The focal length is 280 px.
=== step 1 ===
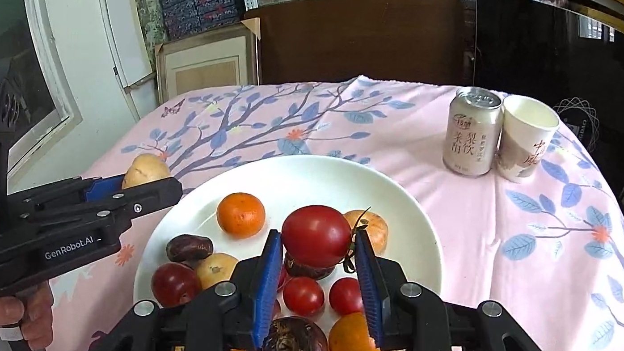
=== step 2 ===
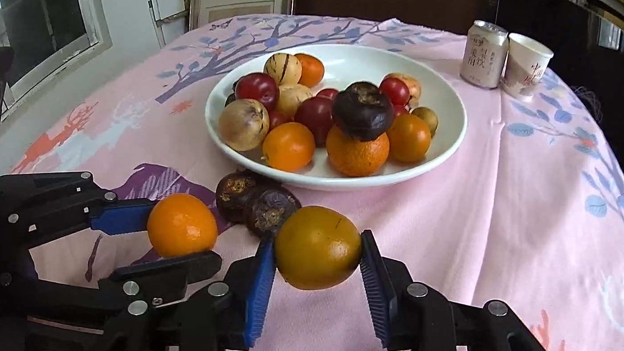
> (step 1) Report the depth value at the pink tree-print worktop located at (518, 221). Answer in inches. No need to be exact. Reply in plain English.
It's roughly 9 inches from the lens.
